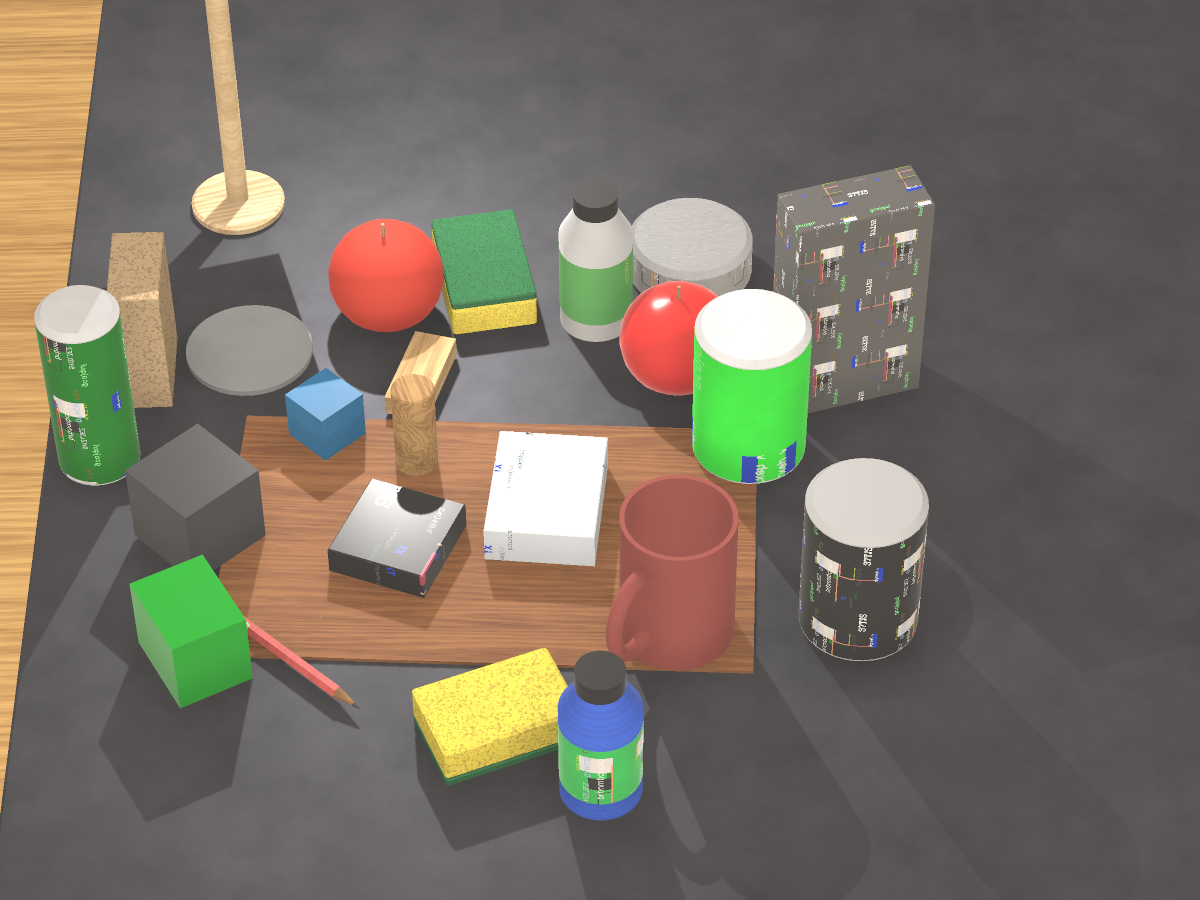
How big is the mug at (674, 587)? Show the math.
Actual size ≈ 11.9 cm
Endpoints: (665, 668), (687, 475)
Size in pixels = √((687 − 665)² + (668 − 475)²) = 194 px
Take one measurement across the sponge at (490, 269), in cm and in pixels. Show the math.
Actual size ≈ 5.8 cm
Endpoints: (444, 279), (527, 262)
Size in pixels = √((527 − 444)² + (279 − 262)²) = 85 px
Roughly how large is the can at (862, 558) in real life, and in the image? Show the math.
Actual size ≈ 12.6 cm
Endpoints: (854, 660), (870, 458)
Size in pixels = √((870 − 854)² + (660 − 458)²) = 203 px
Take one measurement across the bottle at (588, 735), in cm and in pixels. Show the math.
Actual size ≈ 4.8 cm
Endpoints: (558, 735), (642, 735)
Size in pixels = 642 − 558 = 84 px
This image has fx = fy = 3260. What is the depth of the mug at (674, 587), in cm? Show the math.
Distance = focal length × actual size / size in pixels = 3260 × 11.9 / 194 = 200.0 cm
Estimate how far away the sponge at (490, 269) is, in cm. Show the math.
Distance = focal length × actual size / size in pixels = 3260 × 5.8 / 85 = 222.4 cm
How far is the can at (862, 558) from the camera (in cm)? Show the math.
Distance = focal length × actual size / size in pixels = 3260 × 12.6 / 203 = 202.3 cm
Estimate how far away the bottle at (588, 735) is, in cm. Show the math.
Distance = focal length × actual size / size in pixels = 3260 × 4.8 / 84 = 186.3 cm
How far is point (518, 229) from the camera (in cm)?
224.3
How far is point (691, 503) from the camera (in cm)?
198.6
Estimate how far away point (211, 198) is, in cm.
230.0
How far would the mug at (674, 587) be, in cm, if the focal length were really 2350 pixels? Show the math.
Distance = focal length × actual size / size in pixels = 2350 × 11.9 / 194 = 144.1 cm
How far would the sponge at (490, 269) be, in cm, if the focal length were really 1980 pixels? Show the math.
Distance = focal length × actual size / size in pixels = 1980 × 5.8 / 85 = 135.1 cm
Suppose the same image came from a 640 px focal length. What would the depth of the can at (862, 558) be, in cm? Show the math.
Distance = focal length × actual size / size in pixels = 640 × 12.6 / 203 = 39.7 cm
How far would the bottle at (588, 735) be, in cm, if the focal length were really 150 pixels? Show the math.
Distance = focal length × actual size / size in pixels = 150 × 4.8 / 84 = 8.6 cm
